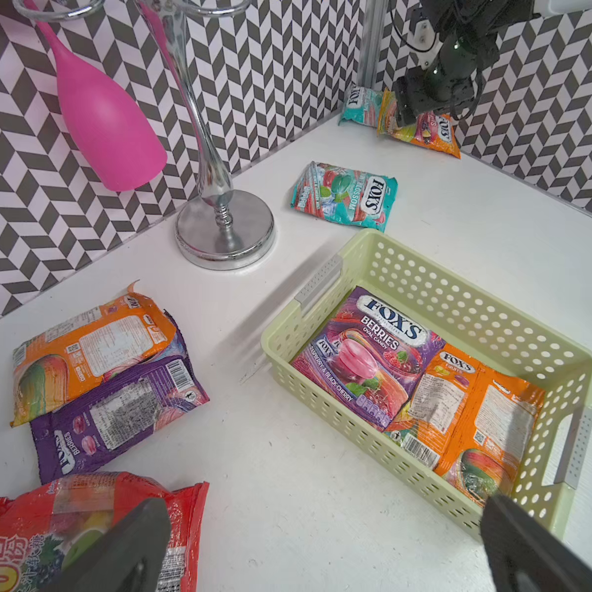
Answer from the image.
Check whether the pale green basket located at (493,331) sits less than 200 millimeters away from the jaw tips. No.
Does the red bag located at (42,527) lie closer than 200 millimeters to the tips of the claw? No.
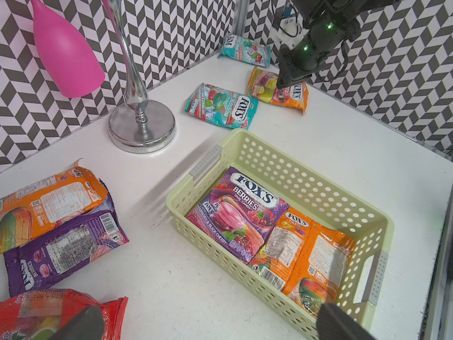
Check whether the purple bag located at (63,250) sits less than 700 millimeters away from the jaw tips. Yes.
Does the red bag located at (11,328) lie closer than 400 millimeters to the tips of the claw? Yes.
